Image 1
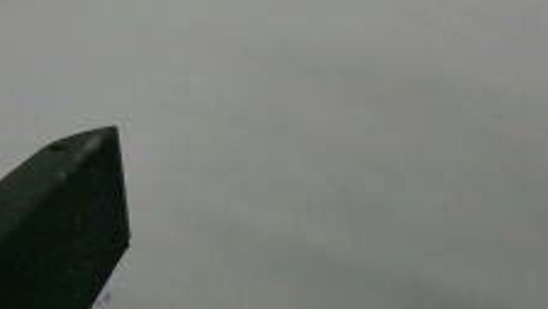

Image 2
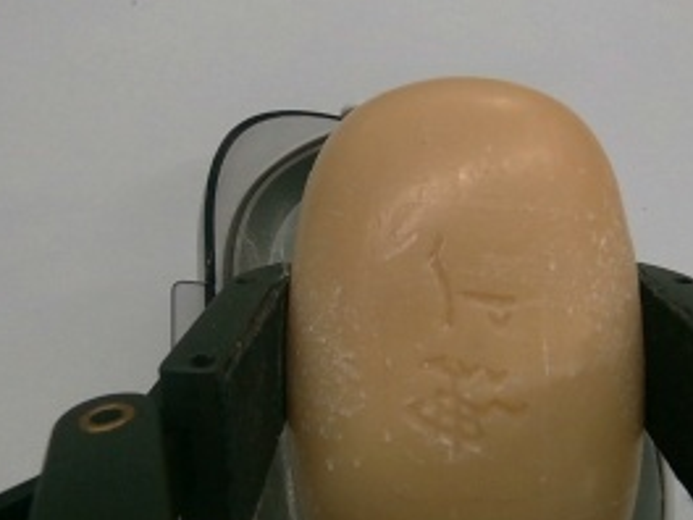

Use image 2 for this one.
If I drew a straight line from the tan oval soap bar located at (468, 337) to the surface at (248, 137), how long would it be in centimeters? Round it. The tan oval soap bar located at (468, 337) and the surface at (248, 137) are 8 centimeters apart.
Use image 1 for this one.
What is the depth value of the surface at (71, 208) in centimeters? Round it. From where the picture was taken, the surface at (71, 208) is about 7 centimeters away.
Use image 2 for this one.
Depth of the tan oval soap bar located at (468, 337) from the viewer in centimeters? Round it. Seen from the camera, the tan oval soap bar located at (468, 337) lies at a depth of 8 centimeters.
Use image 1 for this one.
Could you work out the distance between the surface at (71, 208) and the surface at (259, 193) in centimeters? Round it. Measured in 3D, the distance from the surface at (71, 208) to the surface at (259, 193) is 7 centimeters.
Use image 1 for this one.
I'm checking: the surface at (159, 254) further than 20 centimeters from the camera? no
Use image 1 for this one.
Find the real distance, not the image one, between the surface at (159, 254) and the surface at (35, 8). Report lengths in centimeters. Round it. A string stretched from the surface at (159, 254) to the surface at (35, 8) would measure 11 centimeters.
